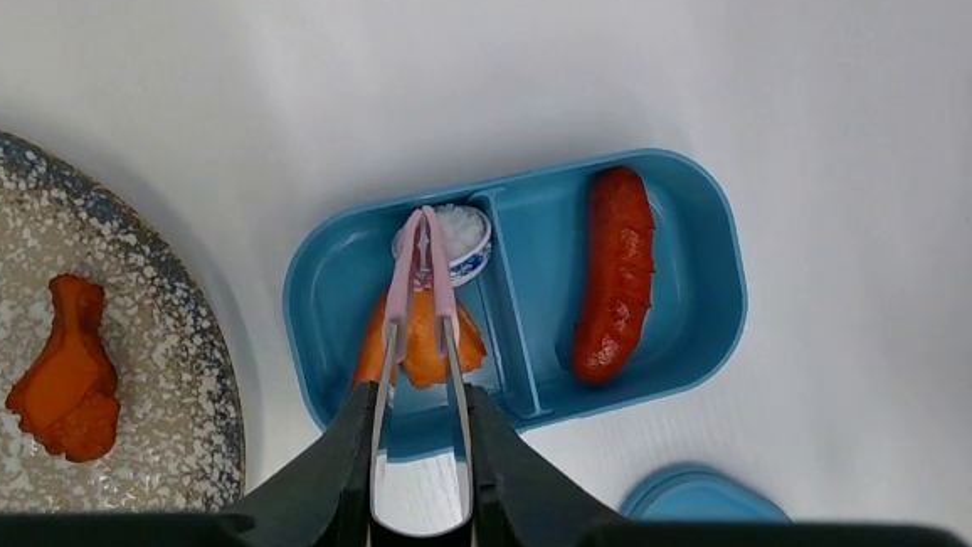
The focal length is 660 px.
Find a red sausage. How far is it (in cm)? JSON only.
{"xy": [619, 214], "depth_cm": 28.3}
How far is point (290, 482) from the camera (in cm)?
8.9
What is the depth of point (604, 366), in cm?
28.7
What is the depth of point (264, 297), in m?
0.289
